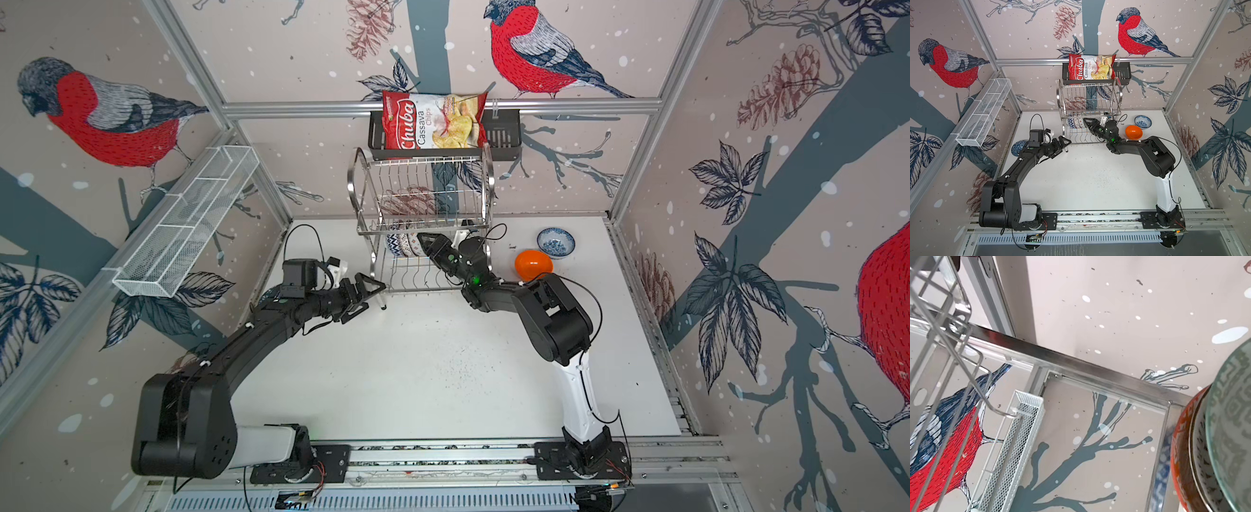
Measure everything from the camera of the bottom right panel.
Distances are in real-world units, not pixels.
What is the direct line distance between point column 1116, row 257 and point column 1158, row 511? 30.8 cm
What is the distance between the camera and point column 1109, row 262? 41.5 cm
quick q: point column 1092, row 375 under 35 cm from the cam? Yes
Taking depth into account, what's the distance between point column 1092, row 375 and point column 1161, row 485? 10.1 cm
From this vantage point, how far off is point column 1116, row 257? 40.2 cm
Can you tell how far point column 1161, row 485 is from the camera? 22.3 cm
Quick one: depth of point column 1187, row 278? 37.9 cm
